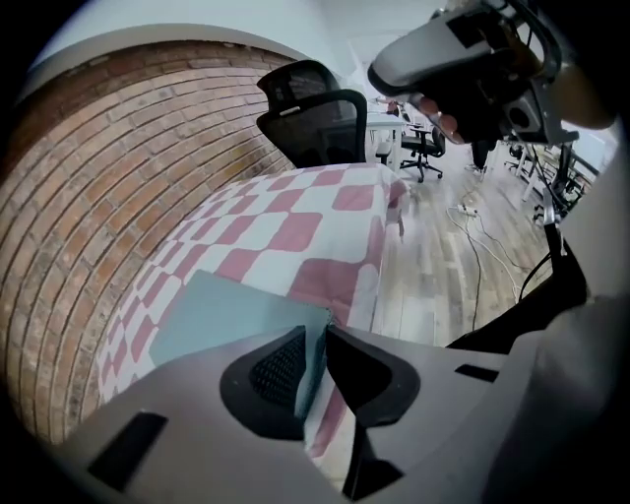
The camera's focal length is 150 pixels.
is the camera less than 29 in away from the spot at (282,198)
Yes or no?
Yes

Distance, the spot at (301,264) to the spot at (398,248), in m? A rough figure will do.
1.06 m

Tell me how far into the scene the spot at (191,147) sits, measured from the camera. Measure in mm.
381 mm

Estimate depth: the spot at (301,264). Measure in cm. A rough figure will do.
17 cm

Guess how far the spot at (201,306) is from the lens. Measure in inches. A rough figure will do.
6 in

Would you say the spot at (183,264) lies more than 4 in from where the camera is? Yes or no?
Yes

